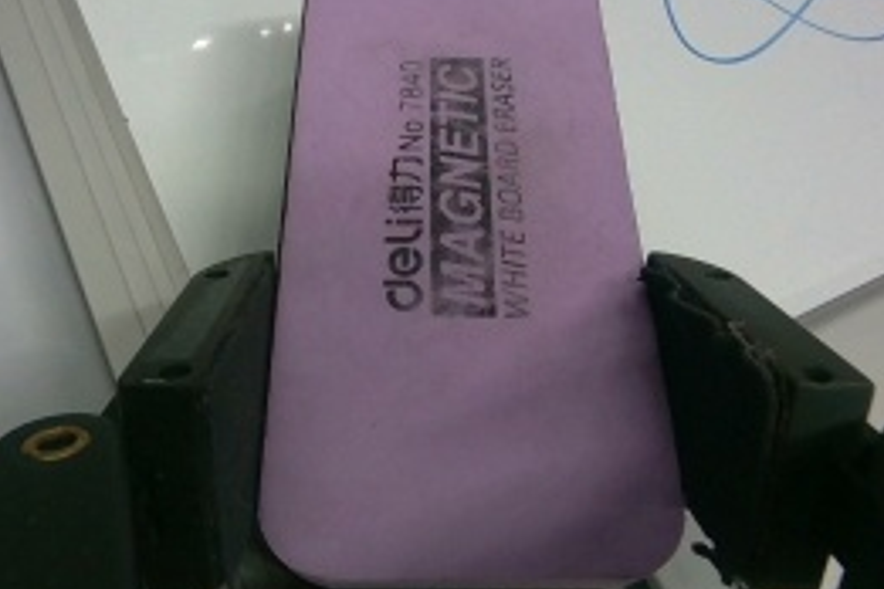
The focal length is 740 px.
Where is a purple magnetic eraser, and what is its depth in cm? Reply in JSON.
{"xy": [472, 472], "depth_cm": 8.1}
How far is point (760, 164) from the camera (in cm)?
17.9
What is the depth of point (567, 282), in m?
0.090
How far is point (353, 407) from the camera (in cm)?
8.4
